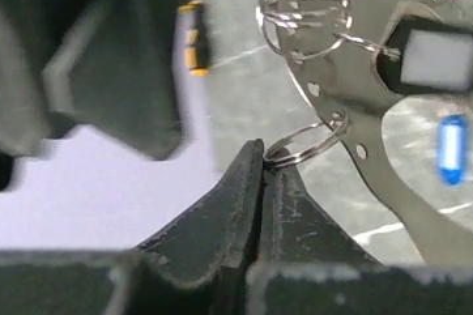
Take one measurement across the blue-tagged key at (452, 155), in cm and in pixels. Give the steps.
Physical size ≈ 4.7 cm
Edge pixels: (452, 115), (452, 184)
Size in the image = 184 - 115 = 69 px
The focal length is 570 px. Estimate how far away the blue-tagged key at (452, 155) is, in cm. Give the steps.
Distance from the camera = focal length * physical size / size in the image = 570 * 4.7 / 69 = 38.8 cm
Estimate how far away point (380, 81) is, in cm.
16.6
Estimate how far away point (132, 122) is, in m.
0.169
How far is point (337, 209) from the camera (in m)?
0.509
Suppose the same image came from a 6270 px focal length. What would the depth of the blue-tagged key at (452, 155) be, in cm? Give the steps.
Distance from the camera = focal length * physical size / size in the image = 6270 * 4.7 / 69 = 427.1 cm
